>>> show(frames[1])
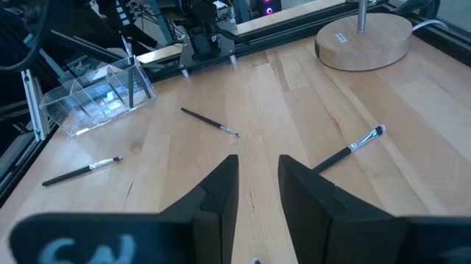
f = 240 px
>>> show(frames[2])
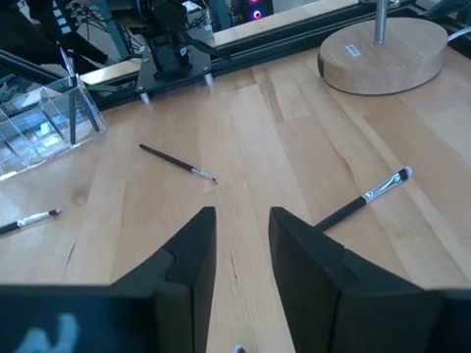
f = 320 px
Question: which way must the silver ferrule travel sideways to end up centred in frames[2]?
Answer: left

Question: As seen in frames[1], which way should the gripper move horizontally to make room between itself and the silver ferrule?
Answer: left

